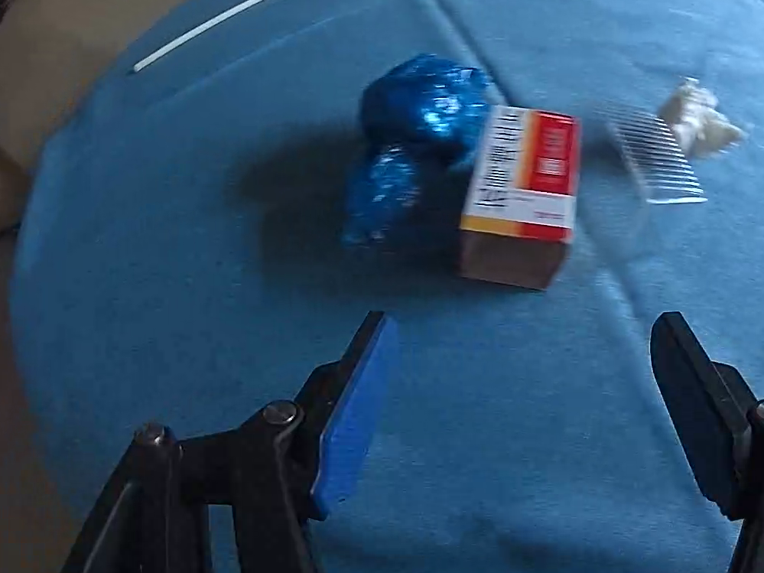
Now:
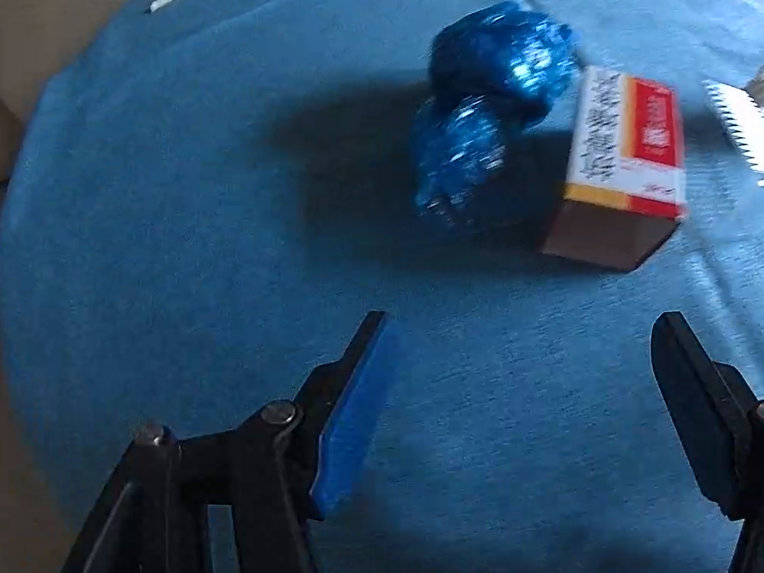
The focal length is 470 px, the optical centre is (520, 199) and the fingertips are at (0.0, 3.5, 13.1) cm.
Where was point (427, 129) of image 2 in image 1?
[356, 174]
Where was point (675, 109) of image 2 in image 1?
[575, 138]
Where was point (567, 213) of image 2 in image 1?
[473, 241]
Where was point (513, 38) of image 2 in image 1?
[424, 88]
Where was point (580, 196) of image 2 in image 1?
[475, 227]
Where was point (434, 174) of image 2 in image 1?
[359, 214]
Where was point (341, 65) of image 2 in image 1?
[295, 116]
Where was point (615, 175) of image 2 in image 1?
[508, 206]
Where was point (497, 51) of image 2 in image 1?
[411, 101]
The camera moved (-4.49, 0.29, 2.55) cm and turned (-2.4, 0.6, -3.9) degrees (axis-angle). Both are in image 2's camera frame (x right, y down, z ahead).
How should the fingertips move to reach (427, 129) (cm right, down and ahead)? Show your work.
Match in image 1: (356, 174)
Lens distortion: too large to triangulate
Estimated depth ≈ 20.7 cm
Right of the camera = (x − centre x) × depth ÷ focal length = (427 − 520) × 20.7 ÷ 470 = -4.1 cm
Down from the camera = (y − centre y) × depth ÷ focal length = (129 − 199) × 20.7 ÷ 470 = -3.1 cm
From the fingertips = (right, down, depth) − fingertips = (-4.1, -3.1, 20.7) − (0.0, 3.5, 13.1) = (-4.1, -6.6, 7.6) cm
Between the fingers? no
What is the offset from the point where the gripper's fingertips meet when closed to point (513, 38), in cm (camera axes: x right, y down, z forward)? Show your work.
Match in image 1: (424, 88)
Lens distortion: small
Corrected for the turn = (424, 88) rotated by (2.4, -0.6, 3.9) degrees = (426, 60)
Disparity in x = 426 − 513 = -87 px
Pixels from centre = 426 − 520 = -94 px
Depth = (focal length × move right − pixels from centre × move ahead) ÷ disparity = (470 × (-4.49) − (-94) × 2.55) ÷ (-87) = (-2110.3 − (-239.7)) ÷ (-87) = -1870.6 ÷ (-87) = 21.5 cm
Right of the camera ≈ -0.3 cm
Down from the camera ≈ -7.7 cm
From the fingertips = (right, down, depth) − fingertips = (-0.3, -7.7, 21.5) − (0.0, 3.5, 13.1) = (-0.3, -11.2, 8.4) cm
Between the fingers? no
